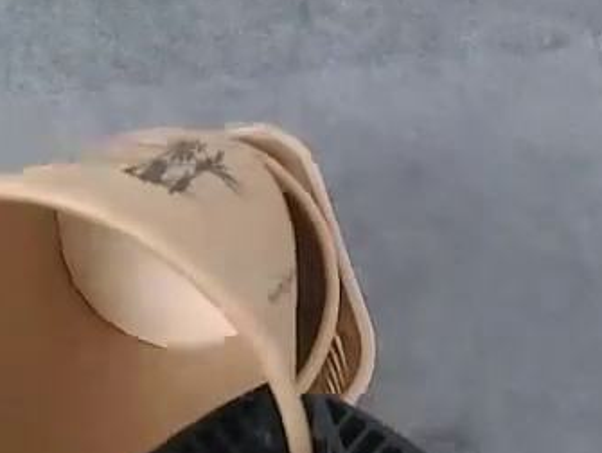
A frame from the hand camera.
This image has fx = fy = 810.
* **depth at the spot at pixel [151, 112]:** 38.6 cm
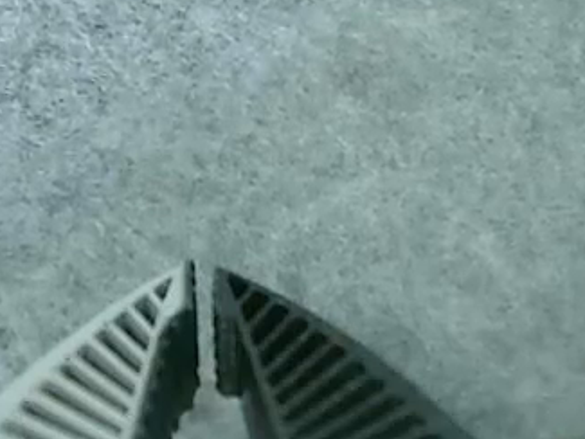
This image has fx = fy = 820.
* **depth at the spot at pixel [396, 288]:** 13.8 cm
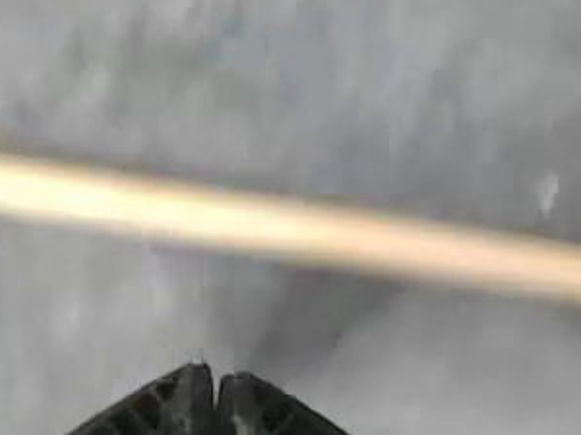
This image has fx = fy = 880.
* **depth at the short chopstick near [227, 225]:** 11.9 cm
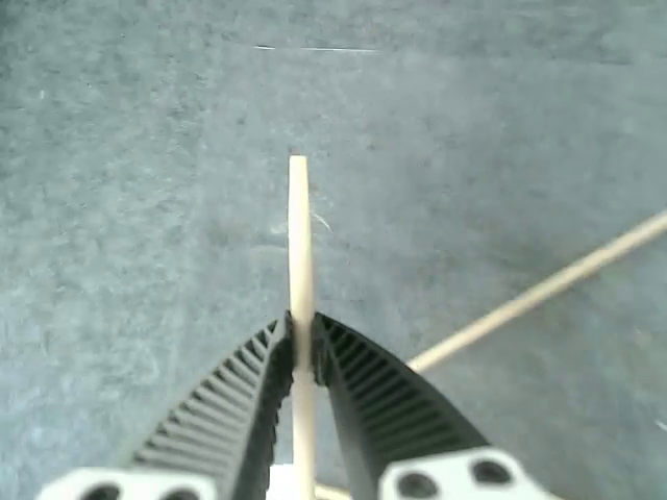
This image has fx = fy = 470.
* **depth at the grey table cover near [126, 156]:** 28.3 cm
